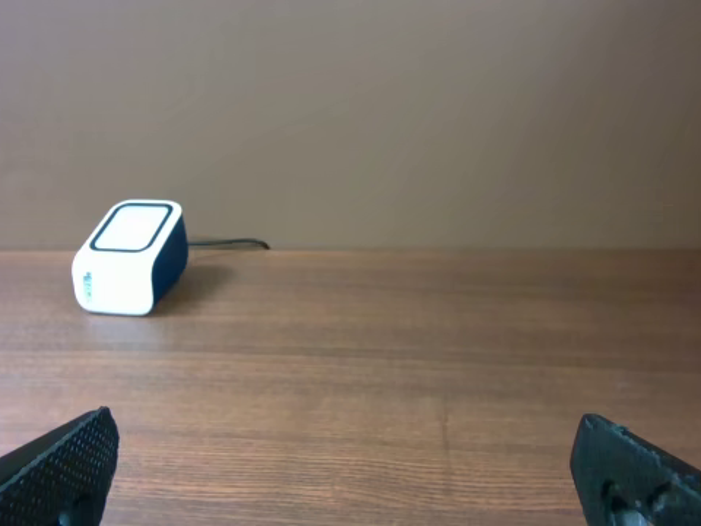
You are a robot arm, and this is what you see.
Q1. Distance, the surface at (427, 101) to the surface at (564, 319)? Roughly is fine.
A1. 288 mm

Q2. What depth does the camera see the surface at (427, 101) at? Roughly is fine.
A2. 557 mm

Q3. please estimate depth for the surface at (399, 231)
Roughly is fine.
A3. 630 mm

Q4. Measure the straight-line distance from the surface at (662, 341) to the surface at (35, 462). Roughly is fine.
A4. 505 mm

